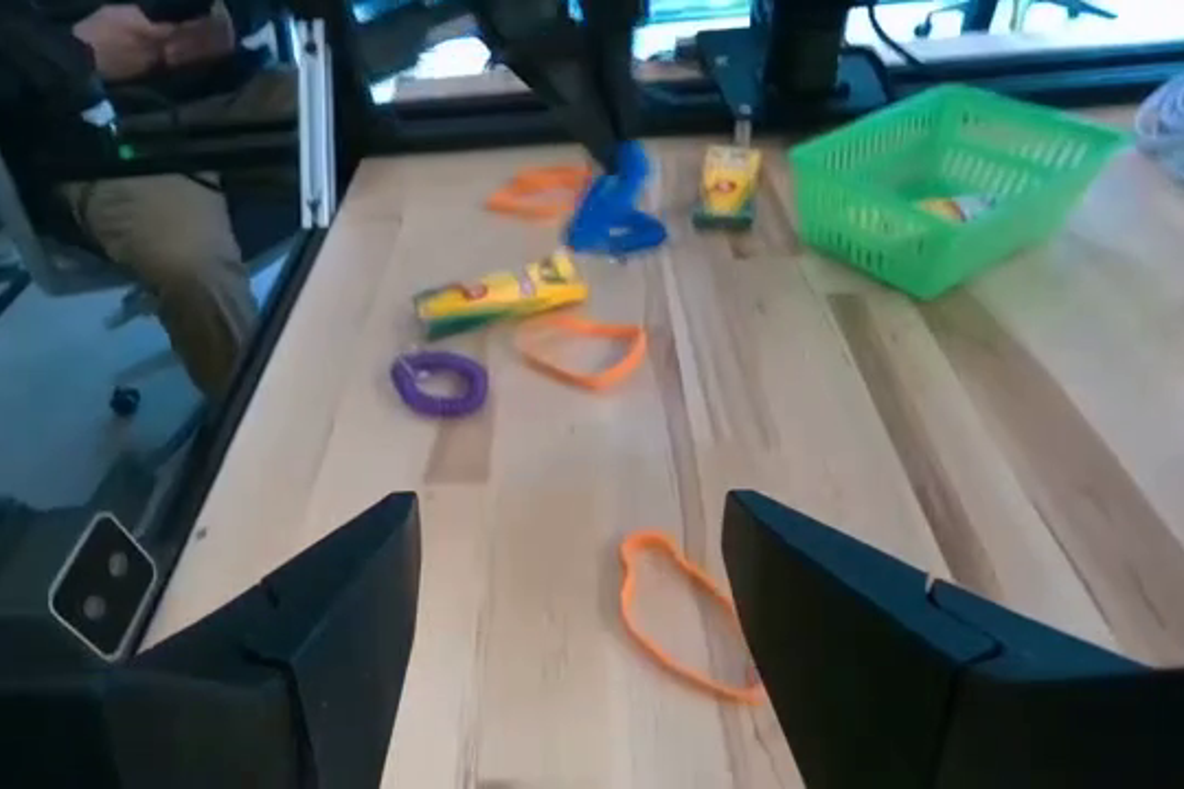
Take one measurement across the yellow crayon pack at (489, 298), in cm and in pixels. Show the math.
True size ≈ 9.5 cm
Endpoints: (422, 319), (578, 273)
Apparent size = √((578 - 422)² + (319 - 273)²) = 163 px
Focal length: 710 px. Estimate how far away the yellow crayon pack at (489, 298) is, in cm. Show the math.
Distance from the camera = focal length · true size / apparent size = 710 · 9.5 / 163 = 41.4 cm
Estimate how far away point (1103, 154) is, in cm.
38.8
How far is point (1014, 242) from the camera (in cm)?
39.8
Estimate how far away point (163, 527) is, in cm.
31.1
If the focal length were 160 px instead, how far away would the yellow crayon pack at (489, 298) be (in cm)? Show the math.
Distance from the camera = focal length · true size / apparent size = 160 · 9.5 / 163 = 9.3 cm
